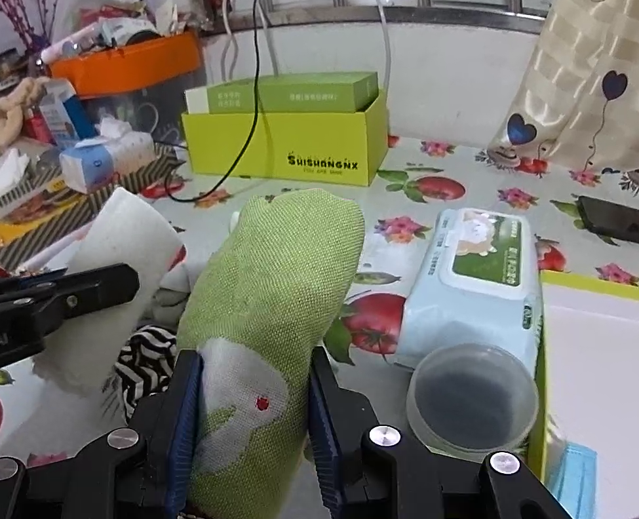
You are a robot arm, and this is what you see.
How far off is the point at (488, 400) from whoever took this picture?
It's 18.4 cm away.
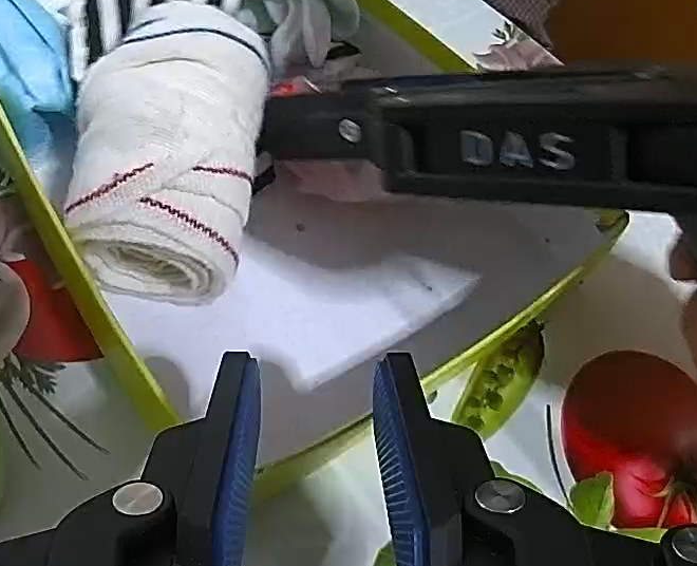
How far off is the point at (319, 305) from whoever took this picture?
It's 18.3 cm away.
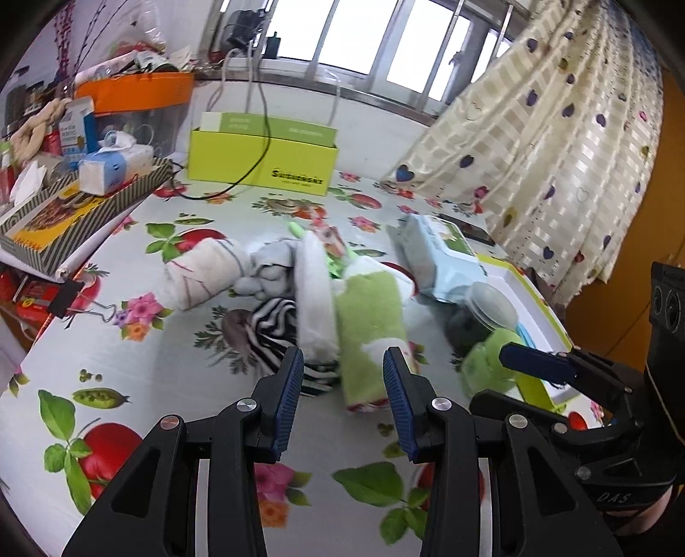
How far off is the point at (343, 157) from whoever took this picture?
It's 60.6 cm away.
